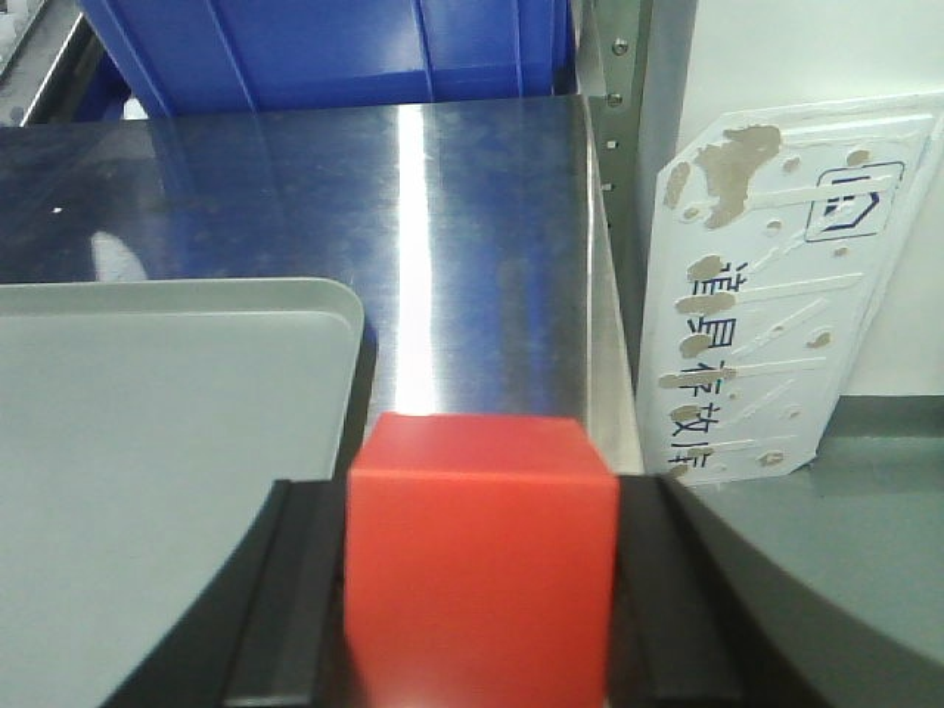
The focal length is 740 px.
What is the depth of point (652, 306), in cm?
91.3
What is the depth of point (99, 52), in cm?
67.4
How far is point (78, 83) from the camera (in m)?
0.646
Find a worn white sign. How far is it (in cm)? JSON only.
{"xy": [767, 282], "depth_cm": 89.5}
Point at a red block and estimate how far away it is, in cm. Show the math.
Pixel: (480, 567)
Edge pixels: (346, 560), (616, 563)
Size in the image = sqrt((616 - 346)^2 + (563 - 560)^2) = 270 px
Real size ≈ 3.3 cm
Depth = focal length * real size / size in the image = 740 * 3.3 / 270 = 9.0 cm
